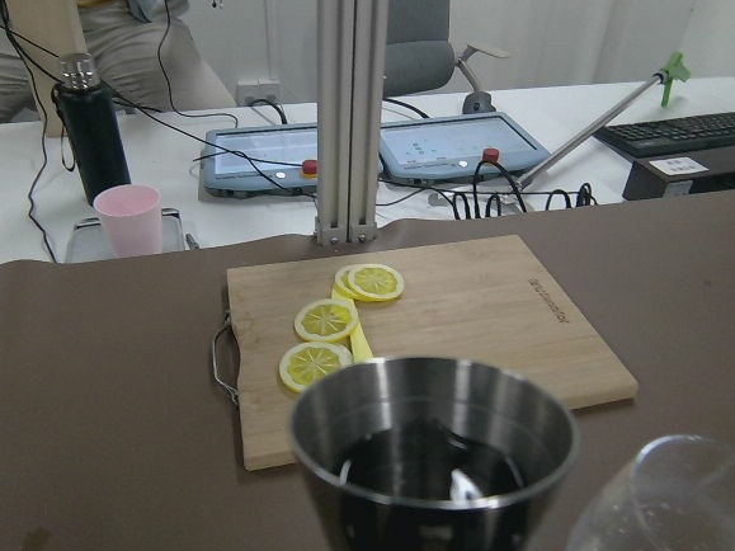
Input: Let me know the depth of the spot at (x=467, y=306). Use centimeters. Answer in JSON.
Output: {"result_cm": 57.3}
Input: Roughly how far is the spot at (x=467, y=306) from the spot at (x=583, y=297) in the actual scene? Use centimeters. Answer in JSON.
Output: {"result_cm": 13.5}
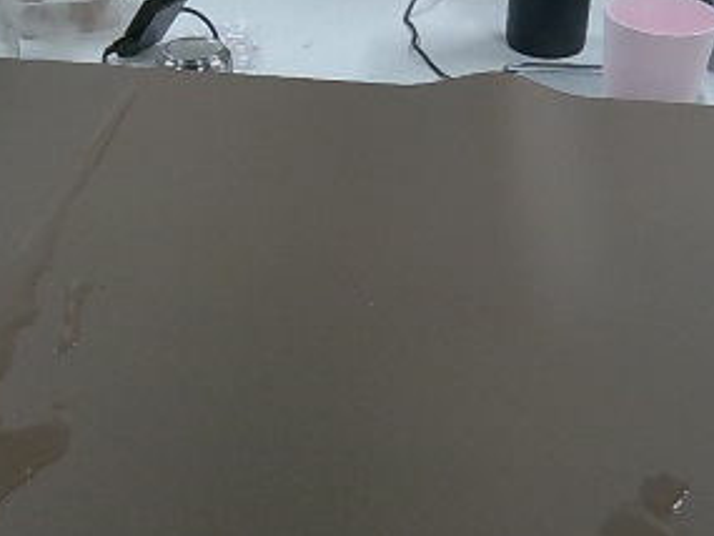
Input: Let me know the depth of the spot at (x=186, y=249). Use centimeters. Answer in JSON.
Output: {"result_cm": 54.6}
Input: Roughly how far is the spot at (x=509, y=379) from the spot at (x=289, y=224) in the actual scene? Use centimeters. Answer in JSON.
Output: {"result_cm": 15.1}
